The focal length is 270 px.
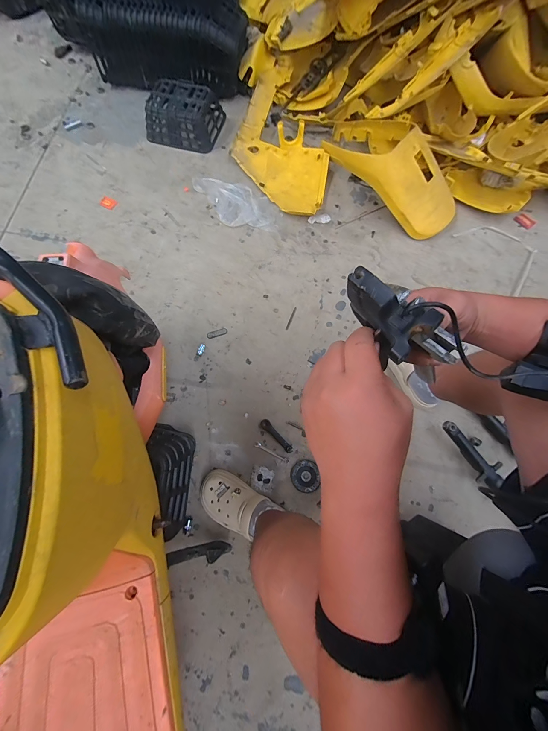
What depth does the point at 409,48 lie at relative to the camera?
101.8 centimetres

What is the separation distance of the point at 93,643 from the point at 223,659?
0.369 metres

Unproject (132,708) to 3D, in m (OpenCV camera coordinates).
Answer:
(-0.226, 0.549, 0.432)

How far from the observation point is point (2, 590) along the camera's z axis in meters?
0.212

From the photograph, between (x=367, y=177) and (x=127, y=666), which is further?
(x=367, y=177)

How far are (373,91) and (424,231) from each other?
2.766ft

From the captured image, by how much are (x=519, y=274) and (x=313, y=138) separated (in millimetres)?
1017

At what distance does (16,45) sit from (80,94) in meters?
0.587

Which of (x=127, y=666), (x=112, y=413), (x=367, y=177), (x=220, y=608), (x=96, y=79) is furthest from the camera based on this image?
(x=96, y=79)

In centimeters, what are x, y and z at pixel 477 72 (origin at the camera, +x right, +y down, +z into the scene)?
(78.9, -113.5, 104.7)

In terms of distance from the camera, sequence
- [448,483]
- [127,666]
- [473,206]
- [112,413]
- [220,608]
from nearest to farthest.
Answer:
[112,413] < [127,666] < [220,608] < [448,483] < [473,206]

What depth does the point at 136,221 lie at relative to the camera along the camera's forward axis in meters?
1.081

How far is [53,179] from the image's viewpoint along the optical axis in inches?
44.91

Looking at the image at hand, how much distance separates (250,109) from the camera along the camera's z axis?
48.22 inches

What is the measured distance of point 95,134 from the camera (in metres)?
1.224

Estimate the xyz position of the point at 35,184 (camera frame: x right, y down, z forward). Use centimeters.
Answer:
(-101.7, -77.3, 115.2)

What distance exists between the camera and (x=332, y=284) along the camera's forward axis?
0.992m

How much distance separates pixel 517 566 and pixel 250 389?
26.73 inches

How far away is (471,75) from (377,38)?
16.19 inches

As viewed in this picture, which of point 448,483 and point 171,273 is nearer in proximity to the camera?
point 448,483

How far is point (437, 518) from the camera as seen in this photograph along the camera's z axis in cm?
74.6

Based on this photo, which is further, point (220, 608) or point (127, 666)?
point (220, 608)

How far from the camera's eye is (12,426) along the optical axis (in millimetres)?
234
